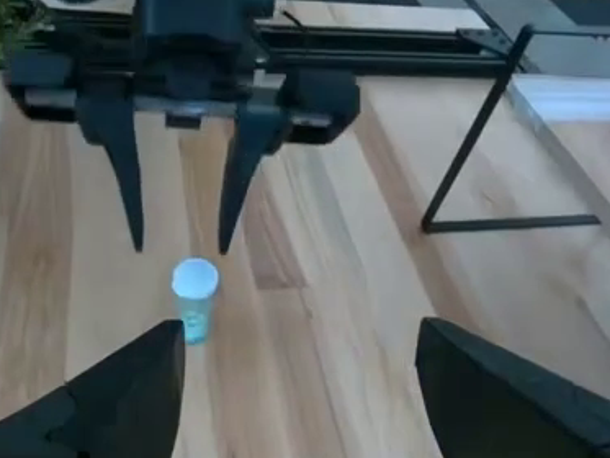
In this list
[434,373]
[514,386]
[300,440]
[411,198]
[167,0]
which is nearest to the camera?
[514,386]

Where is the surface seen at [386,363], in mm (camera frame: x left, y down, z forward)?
(-55, 92, 365)

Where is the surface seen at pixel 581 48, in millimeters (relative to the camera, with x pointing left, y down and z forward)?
(-1401, -920, 2882)

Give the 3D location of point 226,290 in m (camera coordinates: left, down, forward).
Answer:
(0.057, 0.045, 0.380)

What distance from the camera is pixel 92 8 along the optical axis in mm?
600

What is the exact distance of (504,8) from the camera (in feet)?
10.07

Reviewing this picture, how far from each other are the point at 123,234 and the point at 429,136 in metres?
0.33

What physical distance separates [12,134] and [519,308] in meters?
0.45

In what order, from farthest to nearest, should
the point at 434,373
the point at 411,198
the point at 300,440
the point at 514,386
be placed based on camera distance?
the point at 411,198
the point at 300,440
the point at 434,373
the point at 514,386

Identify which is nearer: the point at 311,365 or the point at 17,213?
the point at 311,365

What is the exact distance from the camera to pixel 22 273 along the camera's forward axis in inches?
13.86

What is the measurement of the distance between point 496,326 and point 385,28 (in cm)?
41.6

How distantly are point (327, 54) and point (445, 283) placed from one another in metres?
0.32

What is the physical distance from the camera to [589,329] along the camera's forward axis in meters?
0.42

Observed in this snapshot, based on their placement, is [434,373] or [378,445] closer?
[434,373]

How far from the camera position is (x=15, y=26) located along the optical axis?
331mm

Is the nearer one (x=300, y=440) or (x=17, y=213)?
(x=300, y=440)

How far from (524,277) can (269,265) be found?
0.21m

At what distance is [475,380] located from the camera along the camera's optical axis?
0.08 m

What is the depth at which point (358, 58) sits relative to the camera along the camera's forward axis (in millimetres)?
612

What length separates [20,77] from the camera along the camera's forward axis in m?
0.24

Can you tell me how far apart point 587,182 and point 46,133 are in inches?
16.40

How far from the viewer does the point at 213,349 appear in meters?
0.34
